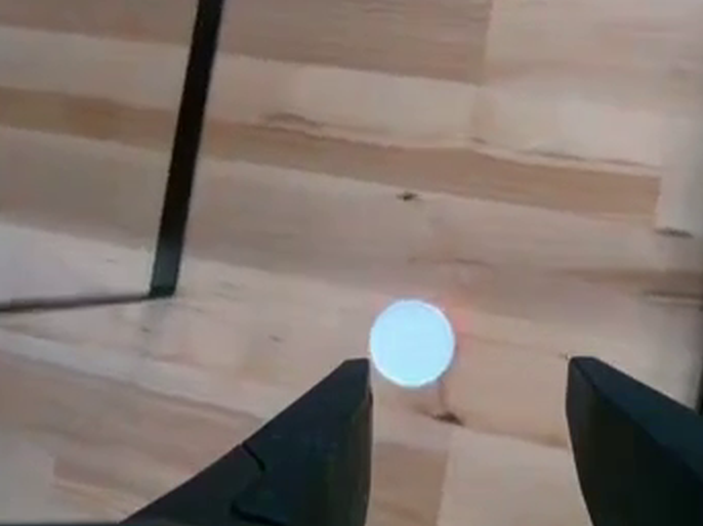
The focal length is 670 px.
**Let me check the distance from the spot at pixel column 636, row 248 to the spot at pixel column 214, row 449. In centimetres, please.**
19.2 centimetres.

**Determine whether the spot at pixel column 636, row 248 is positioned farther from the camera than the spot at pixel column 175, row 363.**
No.

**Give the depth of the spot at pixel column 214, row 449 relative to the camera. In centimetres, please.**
28.7 centimetres.

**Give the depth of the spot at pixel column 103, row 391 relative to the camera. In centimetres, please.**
30.0 centimetres.

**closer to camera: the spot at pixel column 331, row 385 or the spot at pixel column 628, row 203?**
The spot at pixel column 331, row 385.

